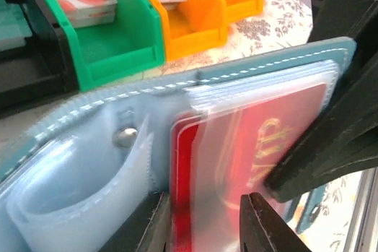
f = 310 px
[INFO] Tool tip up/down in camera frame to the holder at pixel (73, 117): up
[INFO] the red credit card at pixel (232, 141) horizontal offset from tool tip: right 0.7 centimeters
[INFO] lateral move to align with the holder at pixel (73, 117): left 3.1 centimeters
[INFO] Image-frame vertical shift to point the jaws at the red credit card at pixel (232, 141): up
